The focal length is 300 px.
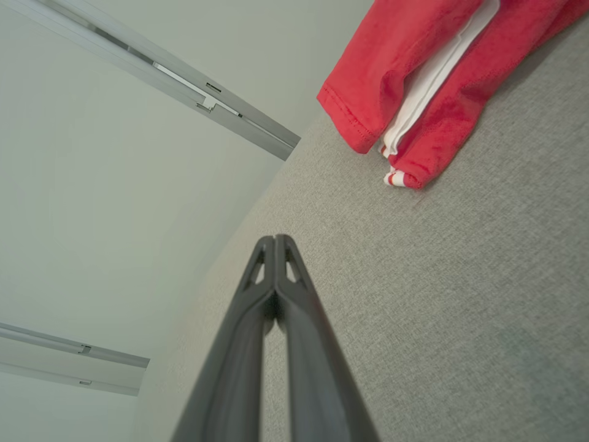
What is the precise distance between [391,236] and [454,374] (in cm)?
8.7

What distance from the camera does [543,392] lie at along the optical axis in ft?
0.416

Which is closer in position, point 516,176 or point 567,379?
point 567,379

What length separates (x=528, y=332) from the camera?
0.449 feet

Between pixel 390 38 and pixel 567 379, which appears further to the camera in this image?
pixel 390 38

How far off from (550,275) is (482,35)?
0.137 meters

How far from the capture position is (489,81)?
0.592ft

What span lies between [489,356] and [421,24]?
18.1cm

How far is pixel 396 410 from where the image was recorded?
166 millimetres

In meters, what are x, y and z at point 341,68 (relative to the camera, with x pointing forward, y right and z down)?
(0.258, 0.040, -0.129)

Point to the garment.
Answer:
(424, 74)

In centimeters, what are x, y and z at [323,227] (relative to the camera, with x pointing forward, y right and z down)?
(27.2, 2.5, 0.6)

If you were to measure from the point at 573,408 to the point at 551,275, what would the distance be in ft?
0.170

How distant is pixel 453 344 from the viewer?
15.7 centimetres

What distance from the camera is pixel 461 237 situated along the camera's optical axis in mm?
173

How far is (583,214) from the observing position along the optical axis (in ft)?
0.449

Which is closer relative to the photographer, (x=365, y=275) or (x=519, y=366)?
(x=519, y=366)

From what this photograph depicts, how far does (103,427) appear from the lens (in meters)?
0.822
